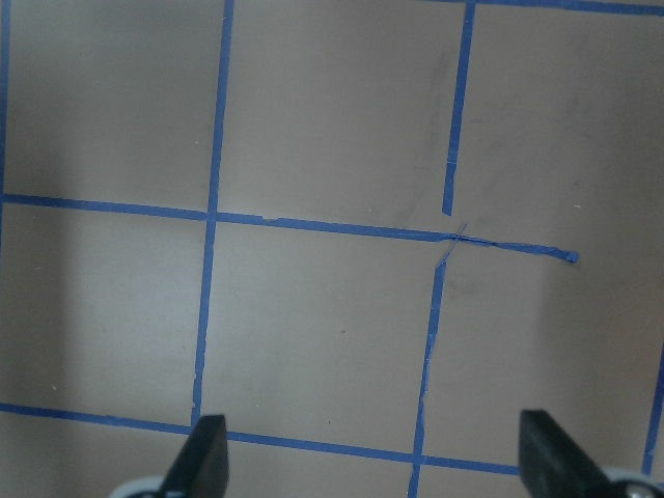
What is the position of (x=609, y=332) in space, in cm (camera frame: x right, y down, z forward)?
(28.3, 8.4, 49.3)

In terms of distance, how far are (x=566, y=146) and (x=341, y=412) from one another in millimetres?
359

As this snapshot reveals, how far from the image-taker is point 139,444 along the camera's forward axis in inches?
21.12

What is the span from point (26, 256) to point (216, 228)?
0.710ft

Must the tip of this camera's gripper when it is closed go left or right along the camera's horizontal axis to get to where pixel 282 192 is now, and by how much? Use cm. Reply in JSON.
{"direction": "left", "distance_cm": 6.5}

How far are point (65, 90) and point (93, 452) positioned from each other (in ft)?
1.312

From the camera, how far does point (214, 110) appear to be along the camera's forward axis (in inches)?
19.77

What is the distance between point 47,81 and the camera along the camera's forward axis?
20.16 inches

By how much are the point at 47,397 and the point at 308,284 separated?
32.4cm

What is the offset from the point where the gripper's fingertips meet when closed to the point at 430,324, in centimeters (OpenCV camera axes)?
(8.9, 1.9, 34.4)

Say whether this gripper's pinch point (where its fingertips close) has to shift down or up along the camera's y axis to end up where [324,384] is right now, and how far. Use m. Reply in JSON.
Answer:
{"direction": "down", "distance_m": 0.086}

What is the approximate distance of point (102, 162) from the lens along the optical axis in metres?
0.515

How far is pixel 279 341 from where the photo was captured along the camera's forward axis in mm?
517

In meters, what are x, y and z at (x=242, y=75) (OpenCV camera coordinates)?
(-0.094, -0.181, 0.497)

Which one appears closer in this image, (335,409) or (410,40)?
(410,40)

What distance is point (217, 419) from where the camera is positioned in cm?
14.4

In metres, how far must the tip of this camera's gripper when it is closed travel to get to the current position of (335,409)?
0.375

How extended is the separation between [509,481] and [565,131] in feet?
1.213

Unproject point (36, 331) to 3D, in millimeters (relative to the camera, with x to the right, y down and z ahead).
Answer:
(-330, 90, 535)

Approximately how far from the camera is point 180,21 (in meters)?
0.497

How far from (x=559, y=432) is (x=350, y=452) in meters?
0.429

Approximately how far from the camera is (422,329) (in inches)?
19.88

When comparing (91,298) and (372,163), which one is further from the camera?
(91,298)

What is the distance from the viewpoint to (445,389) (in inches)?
20.01
